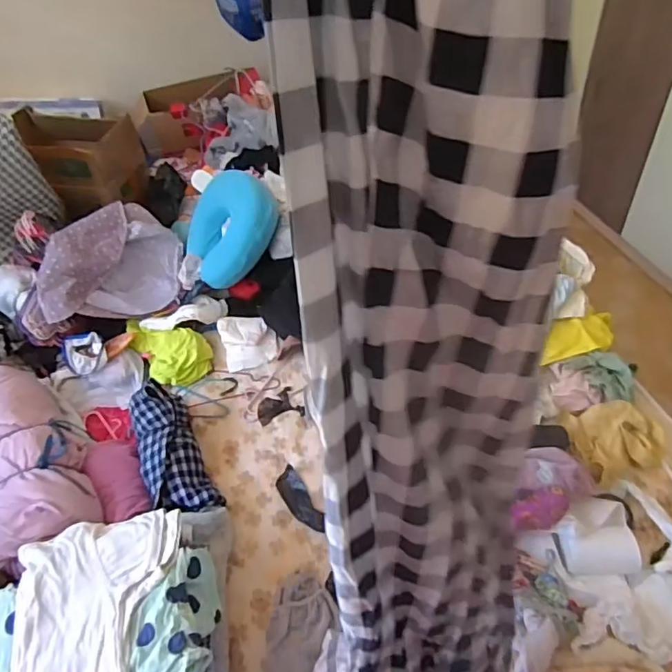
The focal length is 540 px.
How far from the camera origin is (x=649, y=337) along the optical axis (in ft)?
6.29

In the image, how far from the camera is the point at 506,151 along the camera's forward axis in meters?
0.22

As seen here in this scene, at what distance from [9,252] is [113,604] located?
100.4cm

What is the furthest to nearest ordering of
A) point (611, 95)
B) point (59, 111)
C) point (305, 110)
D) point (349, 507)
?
point (611, 95) → point (59, 111) → point (349, 507) → point (305, 110)

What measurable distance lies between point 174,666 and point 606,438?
0.77 metres

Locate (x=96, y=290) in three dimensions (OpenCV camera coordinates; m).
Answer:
(-0.557, -0.107, 1.262)

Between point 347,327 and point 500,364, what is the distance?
10.4 centimetres

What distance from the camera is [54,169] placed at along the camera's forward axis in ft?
4.50

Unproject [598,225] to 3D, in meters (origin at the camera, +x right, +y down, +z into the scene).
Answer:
(1.000, -0.422, 2.062)

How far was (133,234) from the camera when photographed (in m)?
1.37

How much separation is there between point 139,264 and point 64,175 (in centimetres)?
31.4

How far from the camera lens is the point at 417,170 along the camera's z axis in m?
0.24

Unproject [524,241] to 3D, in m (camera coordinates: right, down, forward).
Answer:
(0.089, -0.044, 0.254)

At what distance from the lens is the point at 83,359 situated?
3.896 feet

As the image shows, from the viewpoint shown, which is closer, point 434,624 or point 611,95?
point 434,624

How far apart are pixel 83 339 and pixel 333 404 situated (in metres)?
1.10

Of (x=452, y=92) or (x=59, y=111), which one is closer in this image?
(x=452, y=92)

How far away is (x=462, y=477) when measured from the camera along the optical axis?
38.8 cm

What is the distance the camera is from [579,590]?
2.747ft

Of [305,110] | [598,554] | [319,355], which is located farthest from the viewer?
[598,554]

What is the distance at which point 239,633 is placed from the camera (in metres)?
0.86

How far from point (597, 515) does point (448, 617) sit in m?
0.52

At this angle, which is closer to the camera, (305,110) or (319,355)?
(305,110)
